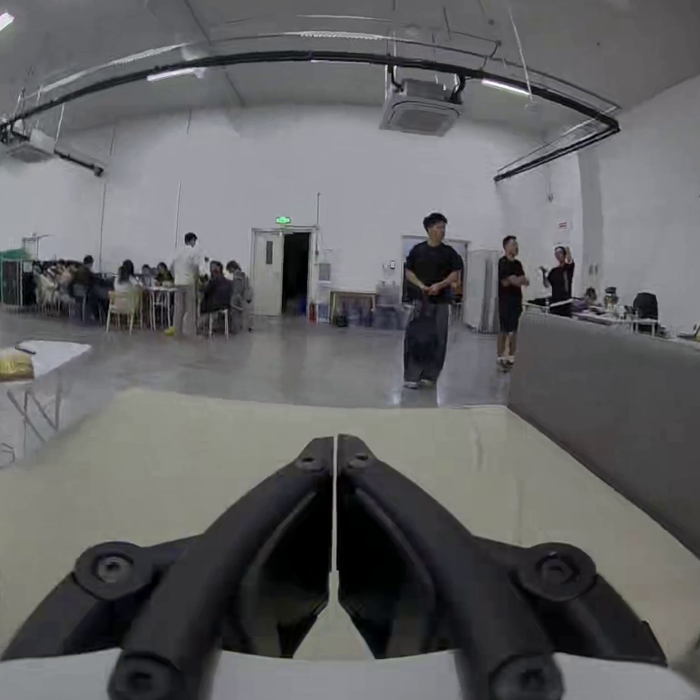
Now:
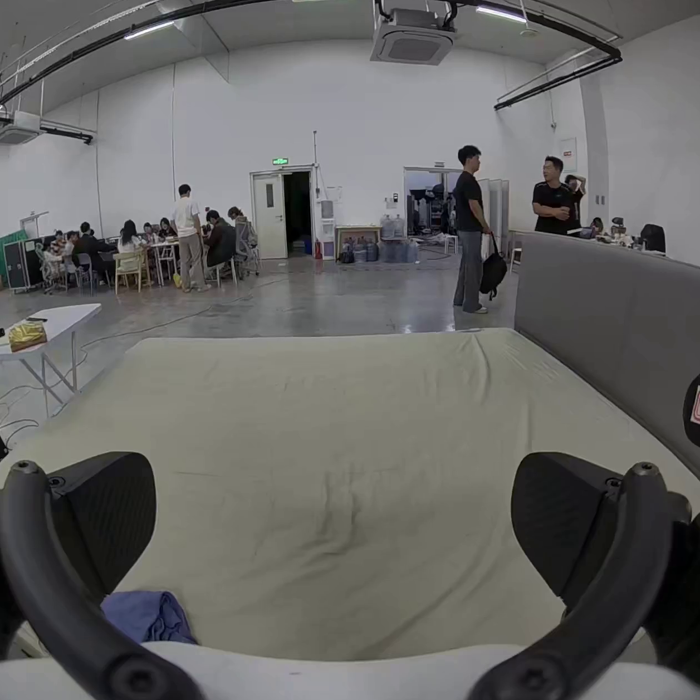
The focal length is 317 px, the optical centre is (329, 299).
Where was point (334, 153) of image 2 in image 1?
[336, 216]
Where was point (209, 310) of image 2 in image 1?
[198, 361]
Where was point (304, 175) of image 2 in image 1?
[305, 236]
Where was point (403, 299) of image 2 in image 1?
[394, 367]
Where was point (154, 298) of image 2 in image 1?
[144, 341]
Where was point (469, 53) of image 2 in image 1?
[473, 126]
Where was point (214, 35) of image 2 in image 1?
[231, 88]
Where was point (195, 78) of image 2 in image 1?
[209, 127]
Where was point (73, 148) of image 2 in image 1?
[83, 177]
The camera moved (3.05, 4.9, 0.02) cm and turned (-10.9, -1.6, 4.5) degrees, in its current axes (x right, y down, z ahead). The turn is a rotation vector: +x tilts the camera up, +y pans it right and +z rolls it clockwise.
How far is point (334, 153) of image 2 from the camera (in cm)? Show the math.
Match in image 1: (336, 216)
Lens distortion: too large to triangulate
Depth ≈ 659.4 cm
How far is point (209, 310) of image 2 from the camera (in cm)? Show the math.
Match in image 1: (198, 361)
Lens distortion: too large to triangulate
Depth ≈ 374.5 cm
